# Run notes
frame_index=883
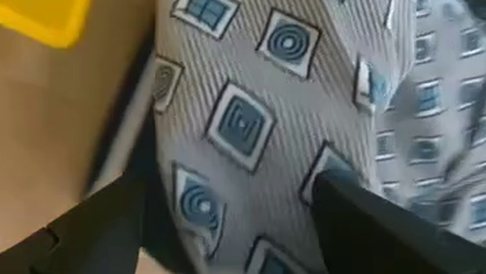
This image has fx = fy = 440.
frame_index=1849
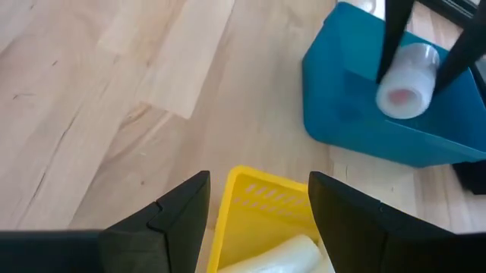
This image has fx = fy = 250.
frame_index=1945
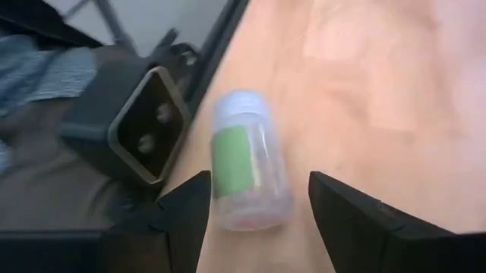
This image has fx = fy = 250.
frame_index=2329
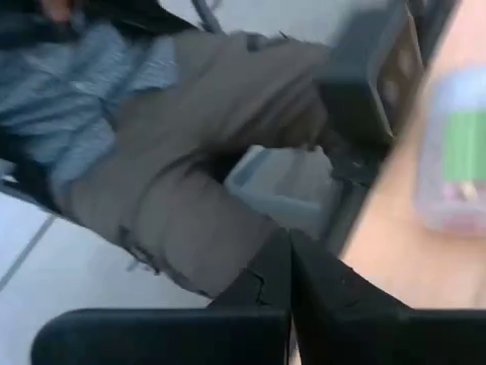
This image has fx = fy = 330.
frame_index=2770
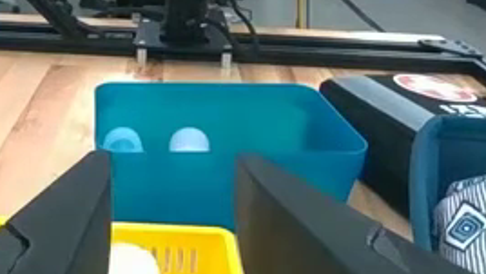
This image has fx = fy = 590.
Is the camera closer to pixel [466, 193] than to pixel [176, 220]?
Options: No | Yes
Yes

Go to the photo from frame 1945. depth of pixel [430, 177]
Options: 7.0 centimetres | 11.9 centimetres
11.9 centimetres

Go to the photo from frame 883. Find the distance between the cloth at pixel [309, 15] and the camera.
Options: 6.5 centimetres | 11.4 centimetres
11.4 centimetres

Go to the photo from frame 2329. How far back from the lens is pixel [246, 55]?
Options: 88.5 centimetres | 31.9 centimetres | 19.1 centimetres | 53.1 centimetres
53.1 centimetres

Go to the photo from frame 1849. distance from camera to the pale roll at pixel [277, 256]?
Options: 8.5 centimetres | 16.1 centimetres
16.1 centimetres

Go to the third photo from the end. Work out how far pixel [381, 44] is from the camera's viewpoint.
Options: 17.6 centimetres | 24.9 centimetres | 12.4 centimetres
17.6 centimetres

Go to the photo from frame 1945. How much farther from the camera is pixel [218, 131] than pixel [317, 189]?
2.3 centimetres

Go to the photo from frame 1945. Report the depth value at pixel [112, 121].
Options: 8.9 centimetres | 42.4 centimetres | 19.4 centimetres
8.9 centimetres

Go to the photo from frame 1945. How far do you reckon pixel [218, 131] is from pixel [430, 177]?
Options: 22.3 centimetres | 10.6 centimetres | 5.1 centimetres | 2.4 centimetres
10.6 centimetres

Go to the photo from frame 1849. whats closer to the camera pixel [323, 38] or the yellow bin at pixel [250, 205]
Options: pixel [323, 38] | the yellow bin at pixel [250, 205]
the yellow bin at pixel [250, 205]

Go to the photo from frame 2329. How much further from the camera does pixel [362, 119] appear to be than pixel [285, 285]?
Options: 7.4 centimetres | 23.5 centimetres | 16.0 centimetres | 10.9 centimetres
7.4 centimetres

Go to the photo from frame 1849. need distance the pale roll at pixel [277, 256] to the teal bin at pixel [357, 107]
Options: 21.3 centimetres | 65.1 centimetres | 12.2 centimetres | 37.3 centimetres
12.2 centimetres

